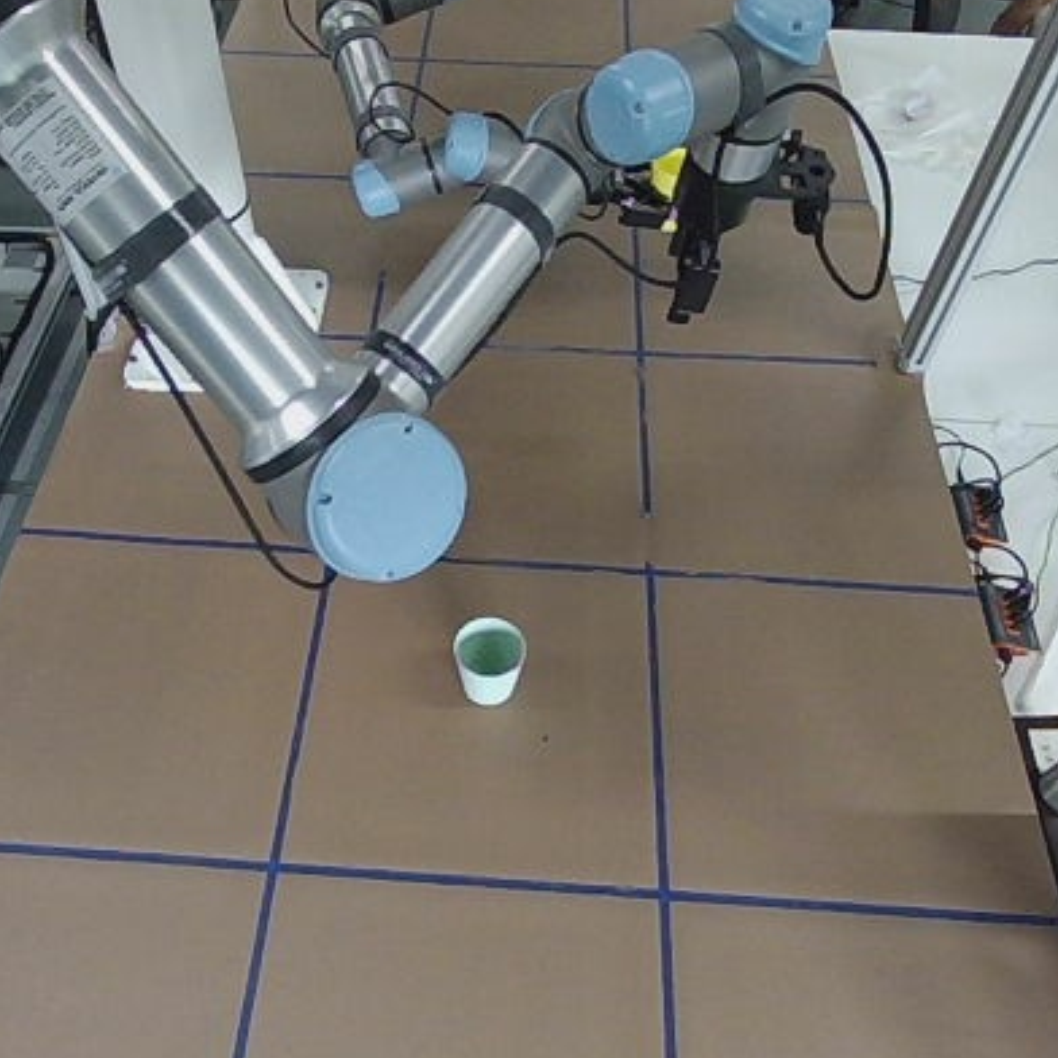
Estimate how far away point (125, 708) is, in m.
1.13
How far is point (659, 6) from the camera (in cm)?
207.5
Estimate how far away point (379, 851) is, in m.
1.03
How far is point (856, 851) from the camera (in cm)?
103.5
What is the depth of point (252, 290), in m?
0.64
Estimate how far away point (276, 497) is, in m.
0.69
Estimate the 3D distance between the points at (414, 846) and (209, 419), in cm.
68.6
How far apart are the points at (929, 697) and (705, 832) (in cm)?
32.2
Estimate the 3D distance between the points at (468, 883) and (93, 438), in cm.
79.8
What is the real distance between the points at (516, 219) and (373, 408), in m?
0.28
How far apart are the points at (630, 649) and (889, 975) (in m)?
0.43
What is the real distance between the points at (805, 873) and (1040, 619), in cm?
57.1
